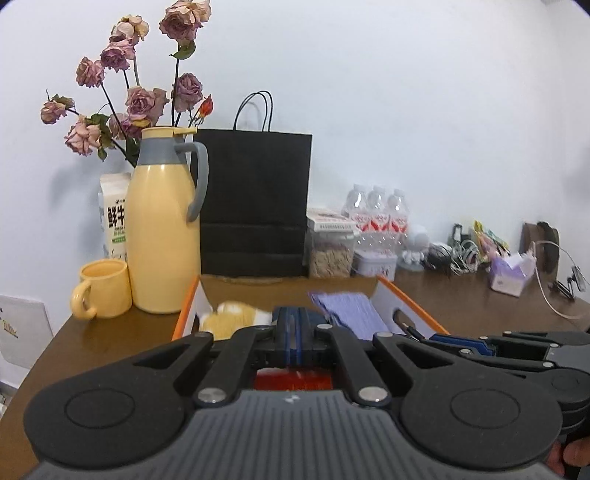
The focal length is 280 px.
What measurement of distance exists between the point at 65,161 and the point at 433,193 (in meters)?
1.095

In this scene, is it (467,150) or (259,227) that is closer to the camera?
(259,227)

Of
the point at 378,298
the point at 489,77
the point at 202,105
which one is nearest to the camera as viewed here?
the point at 202,105

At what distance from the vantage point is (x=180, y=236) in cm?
42.0

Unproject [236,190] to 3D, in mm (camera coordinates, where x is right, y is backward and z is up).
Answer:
(-119, -561, 118)

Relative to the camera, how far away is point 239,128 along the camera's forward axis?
2.032 ft

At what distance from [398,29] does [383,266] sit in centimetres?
72.0

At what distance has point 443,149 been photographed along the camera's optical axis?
0.745m

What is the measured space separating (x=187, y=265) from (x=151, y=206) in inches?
4.59

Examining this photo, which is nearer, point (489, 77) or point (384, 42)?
point (384, 42)

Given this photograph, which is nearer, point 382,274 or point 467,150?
point 382,274

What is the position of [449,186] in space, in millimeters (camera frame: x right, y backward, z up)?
(511, -786, 198)

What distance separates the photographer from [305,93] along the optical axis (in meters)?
0.626

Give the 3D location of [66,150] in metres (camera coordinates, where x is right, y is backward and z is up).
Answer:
(-0.615, -0.523, 0.261)

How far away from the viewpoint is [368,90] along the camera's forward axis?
65.0 cm

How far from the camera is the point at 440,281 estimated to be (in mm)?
680

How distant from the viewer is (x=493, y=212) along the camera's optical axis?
862mm

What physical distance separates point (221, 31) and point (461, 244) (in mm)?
950

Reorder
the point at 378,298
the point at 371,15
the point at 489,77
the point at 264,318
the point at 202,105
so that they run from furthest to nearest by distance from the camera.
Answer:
1. the point at 489,77
2. the point at 371,15
3. the point at 378,298
4. the point at 202,105
5. the point at 264,318

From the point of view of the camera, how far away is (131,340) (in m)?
0.347

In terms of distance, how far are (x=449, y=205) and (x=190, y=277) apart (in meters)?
0.805

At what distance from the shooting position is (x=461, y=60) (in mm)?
661

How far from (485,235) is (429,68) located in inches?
23.85
